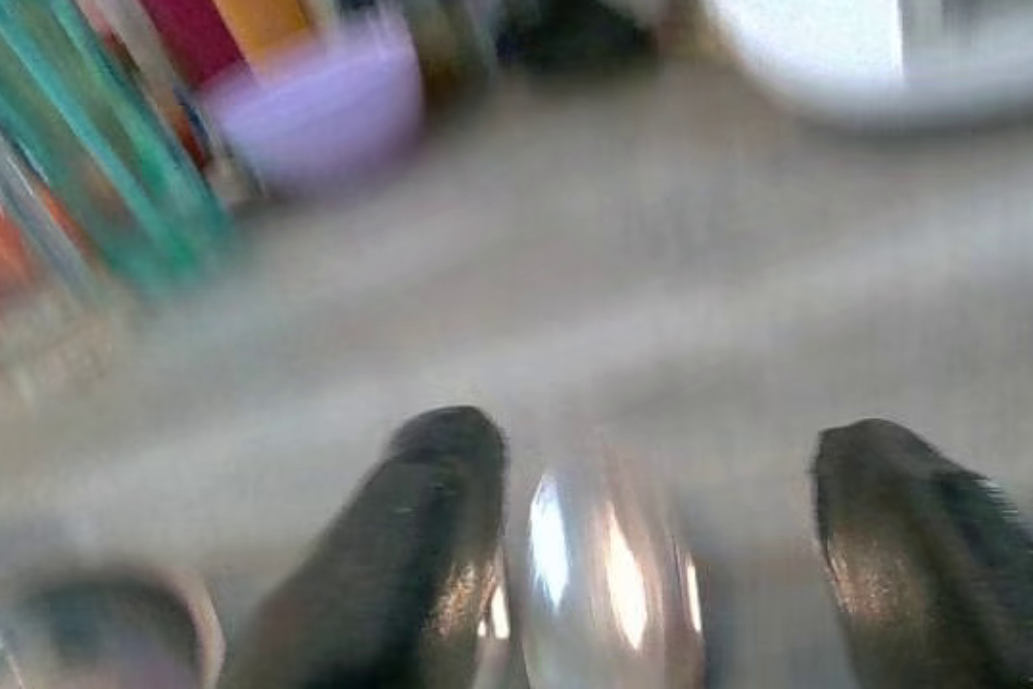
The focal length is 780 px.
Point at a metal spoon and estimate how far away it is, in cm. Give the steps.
Position in the image: (613, 647)
Edge pixels: (528, 675), (702, 651)
Span in pixels = sqrt((702 - 528)^2 + (675 - 651)^2) = 176 px
Actual span: about 3.6 cm
Distance from the camera = focal length * actual span / span in pixels = 780 * 3.6 / 176 = 16.0 cm
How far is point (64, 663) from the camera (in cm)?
19.9
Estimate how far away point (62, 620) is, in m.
0.201
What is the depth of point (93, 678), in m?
0.193
